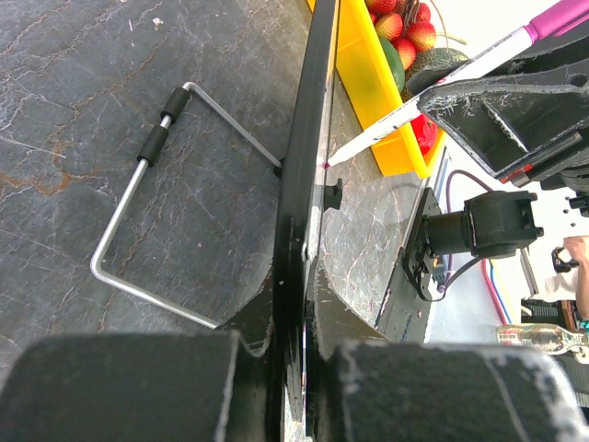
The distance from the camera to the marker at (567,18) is 6.6 in.
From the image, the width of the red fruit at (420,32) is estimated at 1.5 in.
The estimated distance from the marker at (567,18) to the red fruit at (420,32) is 13.0 in.
